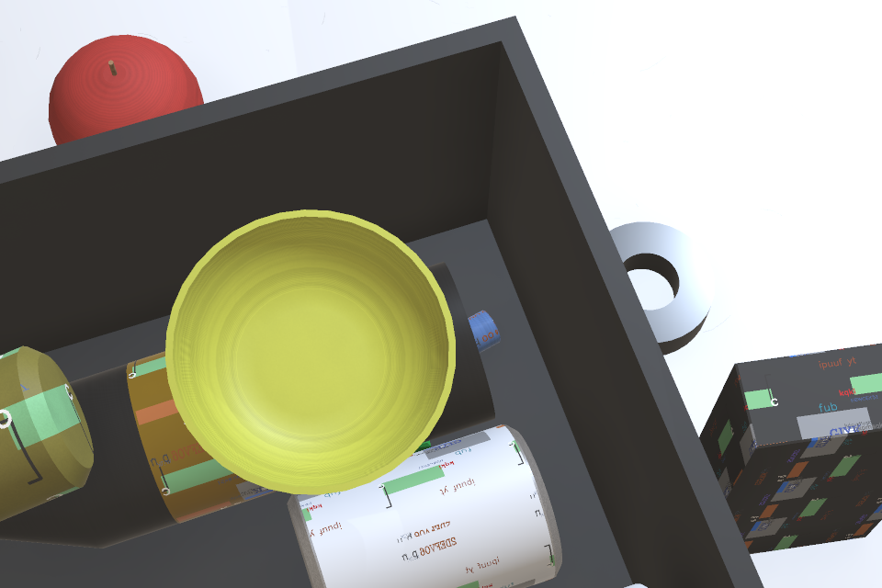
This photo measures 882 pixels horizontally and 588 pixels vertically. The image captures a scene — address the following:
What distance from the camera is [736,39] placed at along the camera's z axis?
88.1 centimetres

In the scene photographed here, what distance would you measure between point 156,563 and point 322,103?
239 mm

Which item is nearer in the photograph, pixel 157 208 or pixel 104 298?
pixel 157 208

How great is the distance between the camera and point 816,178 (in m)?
0.84

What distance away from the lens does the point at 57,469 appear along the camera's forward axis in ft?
2.04

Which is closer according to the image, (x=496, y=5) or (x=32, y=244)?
(x=32, y=244)

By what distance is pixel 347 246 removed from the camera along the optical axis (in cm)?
67.3

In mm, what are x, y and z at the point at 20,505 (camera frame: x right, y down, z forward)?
(-169, 85, 632)

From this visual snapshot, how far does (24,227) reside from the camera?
681mm

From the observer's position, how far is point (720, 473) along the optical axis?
66.3 cm

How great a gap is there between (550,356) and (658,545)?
13.3cm

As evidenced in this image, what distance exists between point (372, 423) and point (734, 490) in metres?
0.15

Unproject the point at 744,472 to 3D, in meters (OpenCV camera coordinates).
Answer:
(0.122, 0.072, 0.628)

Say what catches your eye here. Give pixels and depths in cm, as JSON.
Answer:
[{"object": "bowl", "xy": [310, 352], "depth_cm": 67.5}]

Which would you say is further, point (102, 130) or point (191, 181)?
point (102, 130)

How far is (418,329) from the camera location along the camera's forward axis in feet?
2.20

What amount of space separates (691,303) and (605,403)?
12.3 centimetres

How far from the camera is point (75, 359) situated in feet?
2.60
